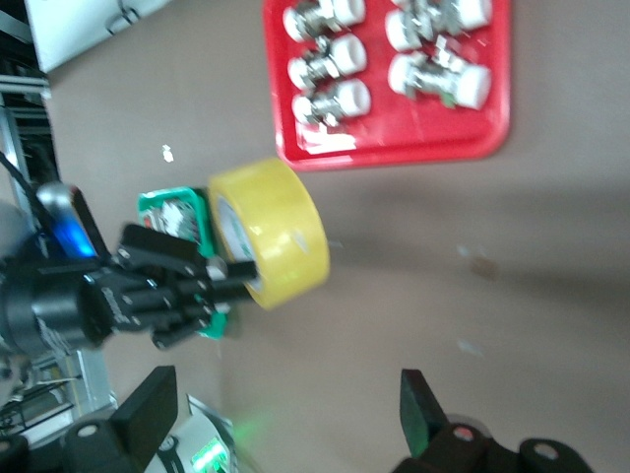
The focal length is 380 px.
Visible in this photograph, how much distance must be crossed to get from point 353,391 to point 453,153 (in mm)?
428

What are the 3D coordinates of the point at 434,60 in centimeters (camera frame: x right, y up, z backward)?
(12.7, 19.3, -41.2)

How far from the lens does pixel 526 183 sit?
41.4 centimetres

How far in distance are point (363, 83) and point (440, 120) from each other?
11.3 cm

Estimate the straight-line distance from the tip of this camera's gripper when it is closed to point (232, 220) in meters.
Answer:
0.194

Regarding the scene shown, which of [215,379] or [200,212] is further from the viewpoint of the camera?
[215,379]

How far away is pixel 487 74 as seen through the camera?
0.387 m

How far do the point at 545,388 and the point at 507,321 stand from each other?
88mm

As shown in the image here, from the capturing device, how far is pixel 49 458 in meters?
0.101

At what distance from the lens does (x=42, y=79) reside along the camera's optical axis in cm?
121.2

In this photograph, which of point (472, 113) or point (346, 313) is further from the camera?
point (346, 313)

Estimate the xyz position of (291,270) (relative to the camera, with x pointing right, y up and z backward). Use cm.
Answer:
(-2.0, -2.5, -29.4)

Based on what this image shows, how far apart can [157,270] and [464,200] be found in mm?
350

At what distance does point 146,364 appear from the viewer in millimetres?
1192

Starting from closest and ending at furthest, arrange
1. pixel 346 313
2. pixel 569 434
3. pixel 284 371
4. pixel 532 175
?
pixel 532 175 → pixel 569 434 → pixel 346 313 → pixel 284 371

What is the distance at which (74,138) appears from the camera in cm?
117.2

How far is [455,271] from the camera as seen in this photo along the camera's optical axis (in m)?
0.487

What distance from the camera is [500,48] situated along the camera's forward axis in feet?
1.232

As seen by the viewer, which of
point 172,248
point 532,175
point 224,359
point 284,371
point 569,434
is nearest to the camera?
point 172,248

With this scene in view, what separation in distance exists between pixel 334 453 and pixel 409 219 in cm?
48.5

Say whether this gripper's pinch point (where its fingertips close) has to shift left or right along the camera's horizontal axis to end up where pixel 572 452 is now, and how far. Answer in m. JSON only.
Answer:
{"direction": "right", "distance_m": 0.075}

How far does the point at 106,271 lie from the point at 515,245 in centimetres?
41.8

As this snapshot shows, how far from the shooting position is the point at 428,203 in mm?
489

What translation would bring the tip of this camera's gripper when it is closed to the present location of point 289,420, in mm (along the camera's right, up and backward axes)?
(-46, -315, -616)

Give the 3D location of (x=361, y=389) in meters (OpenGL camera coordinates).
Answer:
(0.074, -0.253, -0.633)

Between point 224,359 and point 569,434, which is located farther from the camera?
point 224,359

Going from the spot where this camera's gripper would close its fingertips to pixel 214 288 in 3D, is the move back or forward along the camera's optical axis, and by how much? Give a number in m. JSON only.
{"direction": "forward", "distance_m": 0.151}
